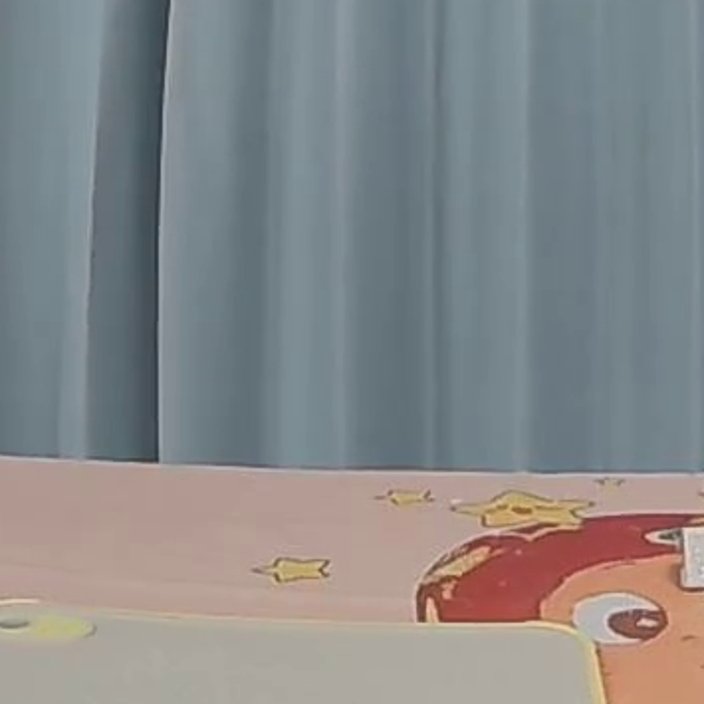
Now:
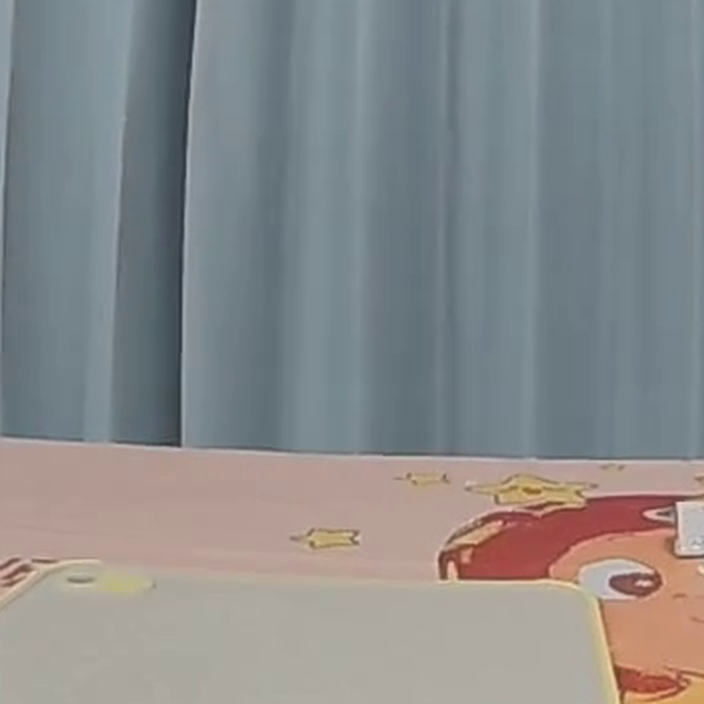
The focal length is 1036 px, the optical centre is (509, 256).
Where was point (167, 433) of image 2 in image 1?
[140, 442]
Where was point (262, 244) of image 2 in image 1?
[241, 244]
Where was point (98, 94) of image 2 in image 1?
[69, 89]
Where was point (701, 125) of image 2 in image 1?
[699, 116]
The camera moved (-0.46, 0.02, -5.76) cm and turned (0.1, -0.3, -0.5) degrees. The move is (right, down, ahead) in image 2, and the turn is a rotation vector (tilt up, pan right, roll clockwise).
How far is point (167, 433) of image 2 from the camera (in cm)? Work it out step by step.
In image 1: (140, 442)
Lens distortion: too large to triangulate
Estimated depth: about 126.2 cm
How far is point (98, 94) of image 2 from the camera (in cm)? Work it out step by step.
In image 1: (69, 89)
Lens distortion: too large to triangulate
Estimated depth: about 124.6 cm
